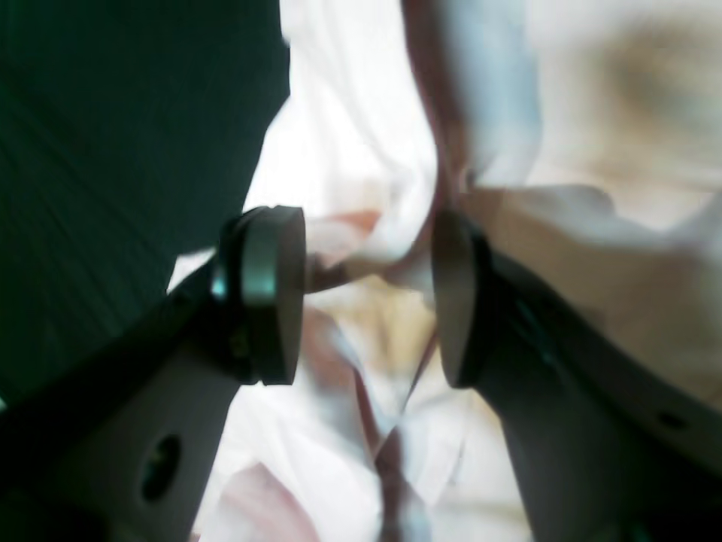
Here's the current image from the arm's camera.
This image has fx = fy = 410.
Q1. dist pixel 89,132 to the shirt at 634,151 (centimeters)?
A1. 27 centimeters

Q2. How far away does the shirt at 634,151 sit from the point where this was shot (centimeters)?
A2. 11 centimeters

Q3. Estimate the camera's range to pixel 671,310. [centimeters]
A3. 12 centimeters

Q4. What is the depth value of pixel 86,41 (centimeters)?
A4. 21 centimeters

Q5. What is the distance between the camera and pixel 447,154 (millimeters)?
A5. 123 millimeters

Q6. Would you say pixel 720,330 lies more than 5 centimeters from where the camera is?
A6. yes

